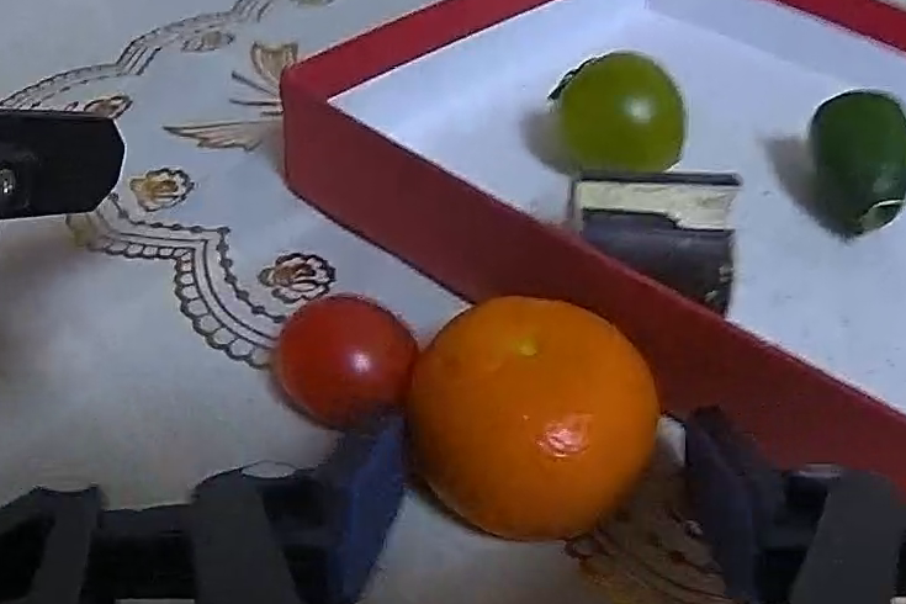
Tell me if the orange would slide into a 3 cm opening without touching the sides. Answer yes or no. No
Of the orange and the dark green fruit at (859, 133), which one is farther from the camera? The dark green fruit
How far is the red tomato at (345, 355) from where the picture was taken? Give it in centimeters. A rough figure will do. 16 cm
